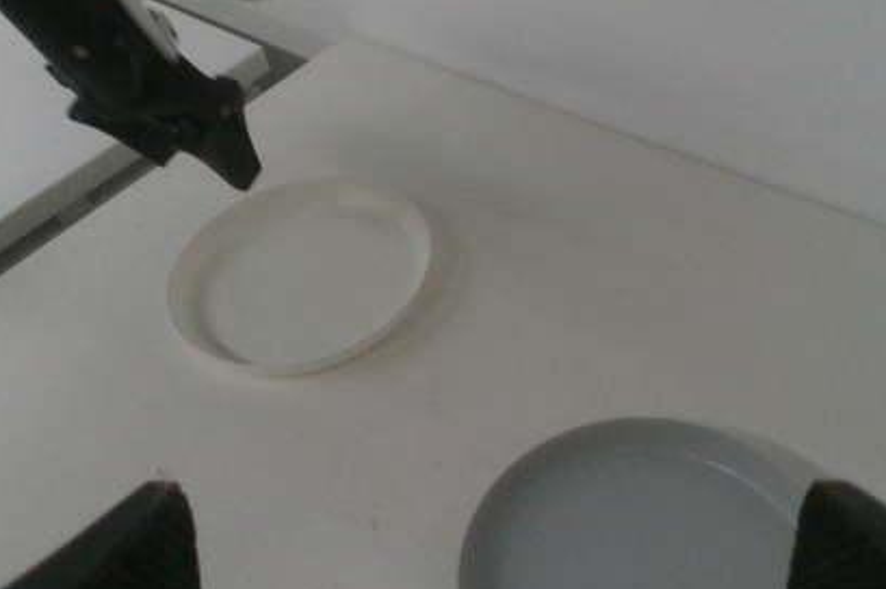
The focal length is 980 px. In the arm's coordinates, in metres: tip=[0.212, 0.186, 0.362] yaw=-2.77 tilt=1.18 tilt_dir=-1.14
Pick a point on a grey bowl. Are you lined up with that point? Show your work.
Grey bowl: at (659, 555)
Where the gripper would land if it went straight down: below the picture
Offset right in the picture ≈ 0.055 m
Offset up in the picture ≈ 0.213 m
Picture right, in the arm's axes = (cos(yaw), sin(yaw)) = (cos(-2.77), sin(-2.77)) = (-0.932, -0.363)
Picture up, in the arm's axes = (-sin(yaw), cos(yaw)) = (0.363, -0.932)
Move = offset right · picture right + offset up · picture up = 0.055 · (-0.932, -0.363) + 0.213 · (0.363, -0.932) = (0.026, -0.218) m
Target = tip + move = (0.212, 0.186) + (0.026, -0.218) = (0.238, -0.032) m
Distance to move = √(0.026² + (-0.218)²) = 0.220 m
Lined up (within 0.02 m)? 0.220 ≥ 0.02, so no
